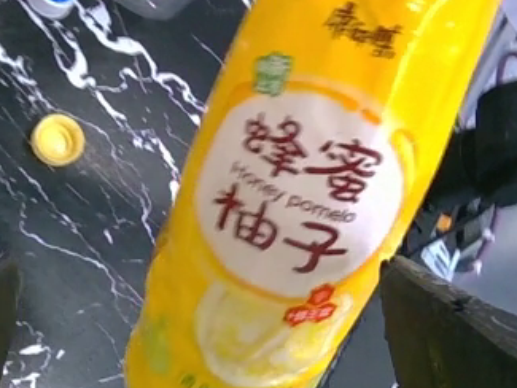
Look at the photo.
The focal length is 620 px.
Operator: If this image were rotated a full 360 degrees, on which side of the yellow cap at (58, 139) would the orange-yellow juice bottle at (318, 147) be, left or right?
Robot: Right.
Operator: Suppose a sheet of paper hides the photo's right half. Would most of the yellow cap at (58, 139) be hidden?
Robot: No.
